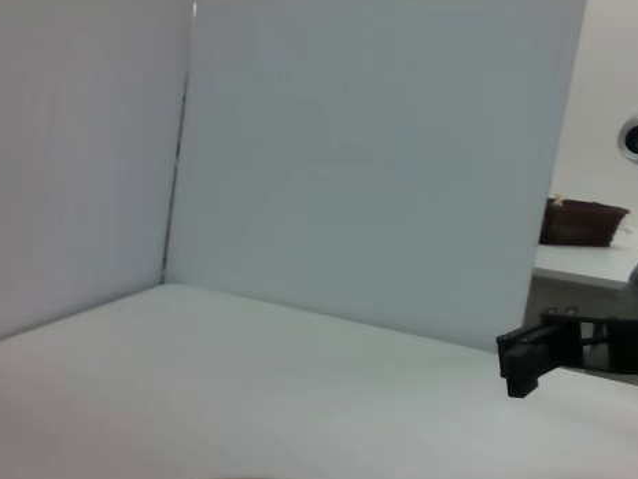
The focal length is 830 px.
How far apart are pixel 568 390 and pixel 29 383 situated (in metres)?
0.47

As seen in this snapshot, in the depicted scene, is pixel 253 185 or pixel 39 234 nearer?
pixel 39 234

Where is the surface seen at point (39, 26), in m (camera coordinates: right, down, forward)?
(-0.221, -0.168, 0.656)

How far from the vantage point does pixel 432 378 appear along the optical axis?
74.5cm

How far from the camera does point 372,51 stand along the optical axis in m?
0.86

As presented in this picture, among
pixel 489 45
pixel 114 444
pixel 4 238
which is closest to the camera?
pixel 114 444

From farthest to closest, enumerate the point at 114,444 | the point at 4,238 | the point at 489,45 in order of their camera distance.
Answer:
1. the point at 489,45
2. the point at 4,238
3. the point at 114,444

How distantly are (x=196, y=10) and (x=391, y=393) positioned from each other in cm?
47.9

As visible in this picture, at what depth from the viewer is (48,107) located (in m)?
0.69

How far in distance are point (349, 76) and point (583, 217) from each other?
4.797 feet

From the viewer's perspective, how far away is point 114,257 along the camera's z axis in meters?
0.85

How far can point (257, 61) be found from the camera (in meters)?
0.90

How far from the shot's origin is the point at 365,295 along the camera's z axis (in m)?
0.90

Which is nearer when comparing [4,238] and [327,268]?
[4,238]

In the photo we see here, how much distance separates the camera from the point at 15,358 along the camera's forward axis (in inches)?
25.60

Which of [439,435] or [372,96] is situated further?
[372,96]

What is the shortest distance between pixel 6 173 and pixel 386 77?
397 mm

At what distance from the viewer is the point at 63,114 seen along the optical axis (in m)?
0.71

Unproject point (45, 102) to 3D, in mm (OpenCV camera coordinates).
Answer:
(-224, -113, 683)

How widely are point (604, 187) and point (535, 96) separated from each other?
1.46 meters

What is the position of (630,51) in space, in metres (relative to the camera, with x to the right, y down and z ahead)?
(0.768, -0.466, 2.097)

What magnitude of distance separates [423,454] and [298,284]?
0.37 metres

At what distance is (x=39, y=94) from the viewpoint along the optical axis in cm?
67.3
